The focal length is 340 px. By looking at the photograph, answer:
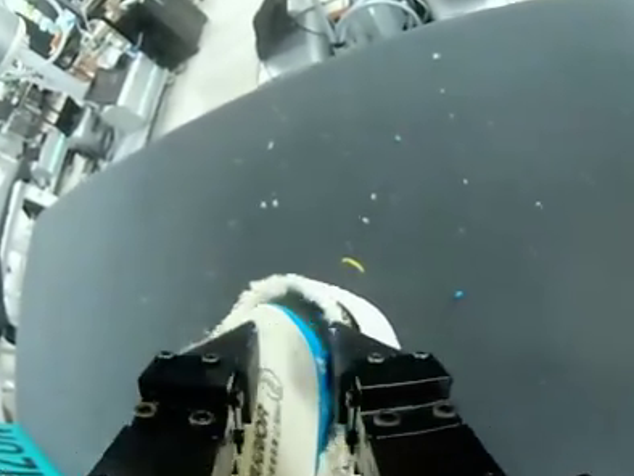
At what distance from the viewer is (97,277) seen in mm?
294

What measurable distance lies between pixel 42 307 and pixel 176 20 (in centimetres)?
196.7

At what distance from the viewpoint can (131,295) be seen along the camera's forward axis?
0.256 metres

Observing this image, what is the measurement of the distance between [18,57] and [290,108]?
1.930 metres

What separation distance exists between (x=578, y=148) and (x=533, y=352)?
0.330ft

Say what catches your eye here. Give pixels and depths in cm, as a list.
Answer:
- shoe (280, 349): 11.0 cm

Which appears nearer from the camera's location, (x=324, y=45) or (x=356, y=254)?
(x=356, y=254)

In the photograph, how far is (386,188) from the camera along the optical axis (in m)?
0.177

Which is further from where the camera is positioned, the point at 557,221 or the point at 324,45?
the point at 324,45

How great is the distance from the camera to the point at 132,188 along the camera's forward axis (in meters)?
0.303

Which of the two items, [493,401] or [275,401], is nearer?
[275,401]

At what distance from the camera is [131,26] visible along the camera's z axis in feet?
4.916

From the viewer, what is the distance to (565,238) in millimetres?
126

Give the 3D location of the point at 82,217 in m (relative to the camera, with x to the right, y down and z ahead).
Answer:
(-0.289, -0.019, 0.351)

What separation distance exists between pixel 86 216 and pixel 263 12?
0.738 metres

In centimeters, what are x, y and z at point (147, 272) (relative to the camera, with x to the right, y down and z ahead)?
(-13.7, 3.1, 25.3)

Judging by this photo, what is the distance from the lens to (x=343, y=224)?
183mm

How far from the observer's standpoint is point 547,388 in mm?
113
